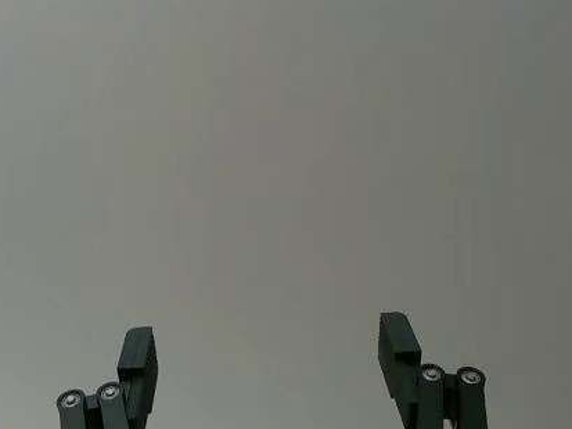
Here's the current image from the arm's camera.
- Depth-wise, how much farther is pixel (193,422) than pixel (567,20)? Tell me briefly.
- Roughly 6.0 inches farther from the camera.
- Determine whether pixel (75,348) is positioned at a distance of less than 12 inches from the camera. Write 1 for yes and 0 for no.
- 0
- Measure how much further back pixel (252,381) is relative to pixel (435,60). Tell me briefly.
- It's 3.9 inches deeper.
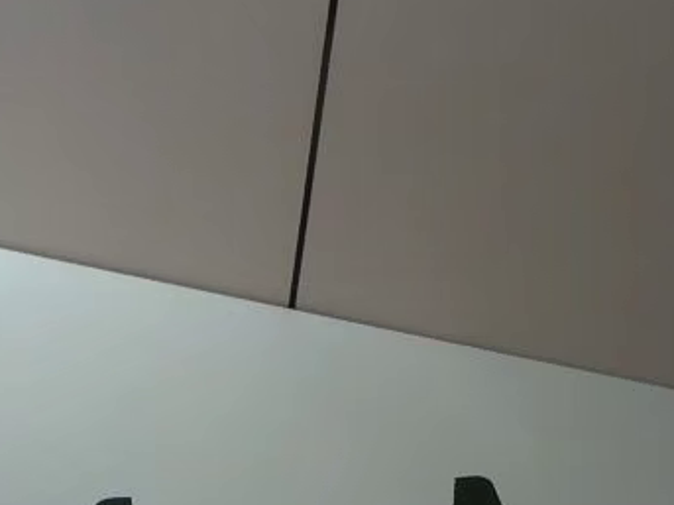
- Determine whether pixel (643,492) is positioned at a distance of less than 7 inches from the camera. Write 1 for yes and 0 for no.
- 0
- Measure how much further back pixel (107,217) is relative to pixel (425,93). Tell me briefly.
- It's 3.0 inches deeper.
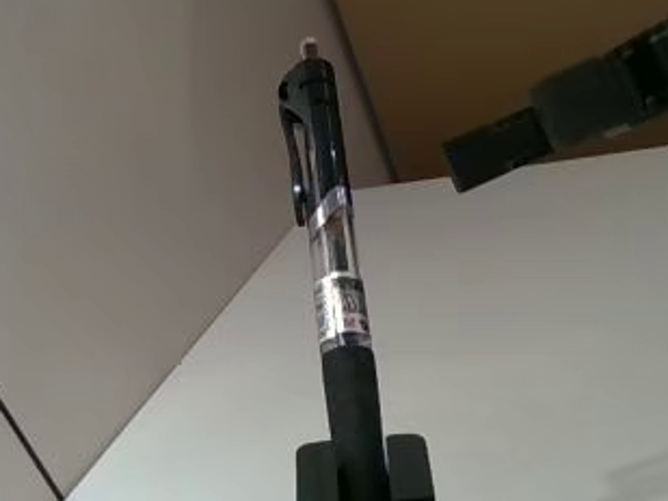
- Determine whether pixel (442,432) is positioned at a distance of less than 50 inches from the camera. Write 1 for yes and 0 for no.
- 1
